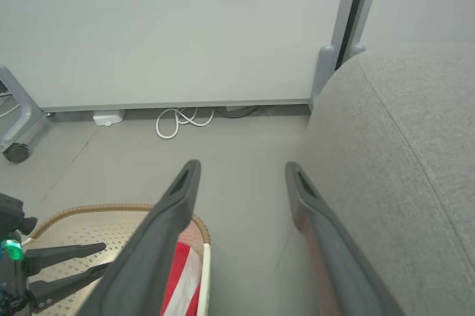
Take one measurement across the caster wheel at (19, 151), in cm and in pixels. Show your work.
Real size ≈ 6.7 cm
Opposite edges: (9, 161), (26, 145)
Size in pixels = √((26 − 9)² + (161 − 145)²) = 23 px
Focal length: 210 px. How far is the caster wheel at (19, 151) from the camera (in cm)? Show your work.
Depth = focal length × real size / size in pixels = 210 × 6.7 / 23 = 61.2 cm
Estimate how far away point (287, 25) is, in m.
0.52
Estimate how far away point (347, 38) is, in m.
0.55
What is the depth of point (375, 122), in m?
0.21
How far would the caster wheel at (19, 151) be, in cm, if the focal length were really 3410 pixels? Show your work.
Depth = focal length × real size / size in pixels = 3410 × 6.7 / 23 = 993.3 cm
